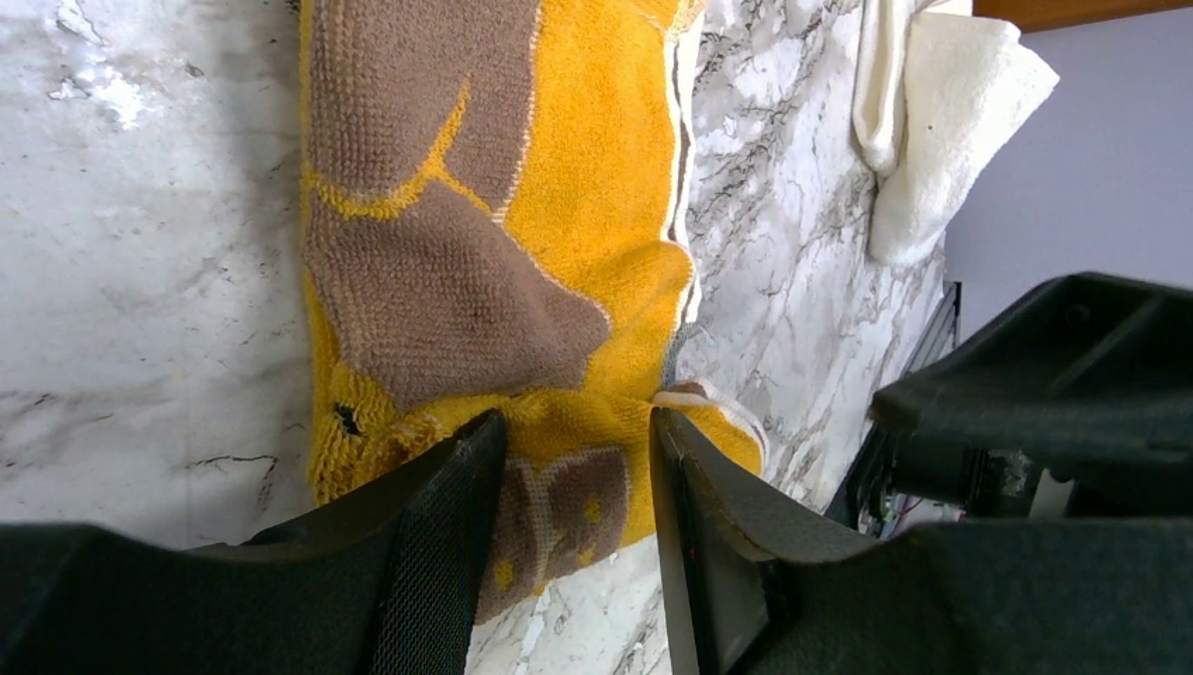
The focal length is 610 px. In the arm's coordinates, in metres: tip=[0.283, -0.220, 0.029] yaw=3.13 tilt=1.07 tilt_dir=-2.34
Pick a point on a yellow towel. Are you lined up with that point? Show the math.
Yellow towel: at (590, 182)
Where the gripper would land, going straight down: (559, 417)
Gap right in the picture ~ 0.020 m
Gap up in the picture ~ 0.058 m
Picture right, in the arm's axes = (cos(yaw), sin(yaw)) = (cos(3.13), sin(3.13)) = (-1.000, 0.012)
Picture up, in the arm's axes = (-sin(yaw), cos(yaw)) = (-0.012, -1.000)
Move = gap right * picture right + gap up * picture up = 0.020 * (-1.000, 0.012) + 0.058 * (-0.012, -1.000) = (-0.021, -0.058) m
New position = tip + move = (0.283, -0.220) + (-0.021, -0.058) = (0.262, -0.278) m
Distance to move = sqrt((-0.021)**2 + (-0.058)**2) = 0.062 m
Lined up (within 0.02 m)? 0.062 >= 0.02, so no
